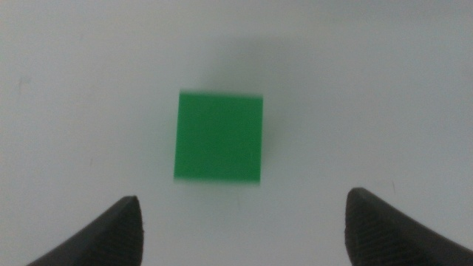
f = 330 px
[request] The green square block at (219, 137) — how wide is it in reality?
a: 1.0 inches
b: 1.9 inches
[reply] b: 1.9 inches
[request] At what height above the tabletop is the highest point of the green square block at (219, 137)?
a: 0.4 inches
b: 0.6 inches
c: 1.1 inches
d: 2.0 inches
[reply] d: 2.0 inches
